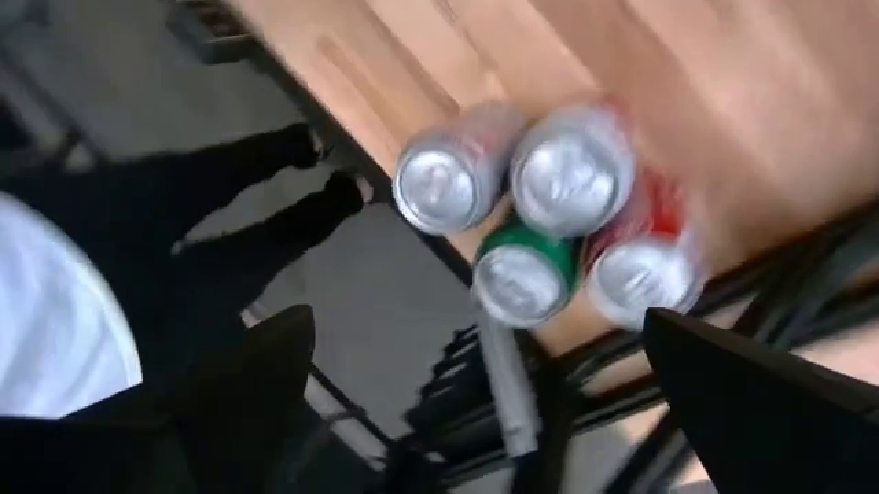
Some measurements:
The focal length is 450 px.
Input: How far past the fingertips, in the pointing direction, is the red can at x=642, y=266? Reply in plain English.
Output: The forward distance from the fingertips along the tool axis to the red can at x=642, y=266 is 4.7 inches.
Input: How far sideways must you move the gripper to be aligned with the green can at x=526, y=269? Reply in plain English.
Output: Lining my fingers up with the green can at x=526, y=269 takes a sideways move of 1.3 inches right.
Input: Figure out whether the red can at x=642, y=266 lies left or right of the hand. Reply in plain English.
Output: To line up with the red can at x=642, y=266, the gripper must shift right.
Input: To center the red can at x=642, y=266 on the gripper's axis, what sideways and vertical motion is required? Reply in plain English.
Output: To center the red can at x=642, y=266 on the tool axis, the gripper moves 3.6 inches right and 1.4 inches down.
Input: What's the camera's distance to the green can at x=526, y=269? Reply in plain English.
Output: The green can at x=526, y=269 has a depth from the camera of 10.1 inches.
